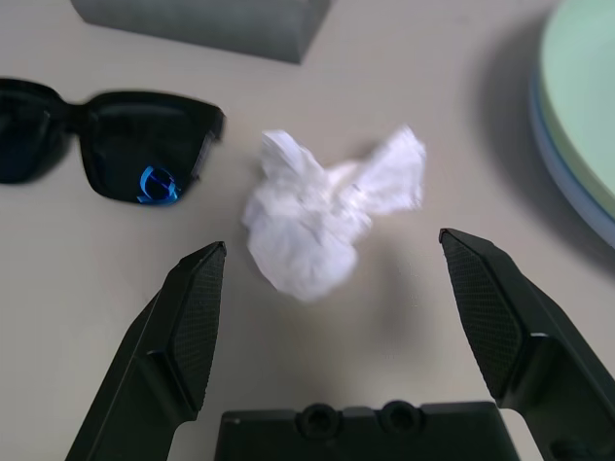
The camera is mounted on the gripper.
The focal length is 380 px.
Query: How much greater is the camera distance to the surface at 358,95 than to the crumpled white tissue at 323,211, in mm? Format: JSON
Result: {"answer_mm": 50}
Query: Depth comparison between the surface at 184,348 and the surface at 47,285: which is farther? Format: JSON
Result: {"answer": "surface at 47,285"}
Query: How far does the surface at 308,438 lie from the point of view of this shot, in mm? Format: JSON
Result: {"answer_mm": 60}
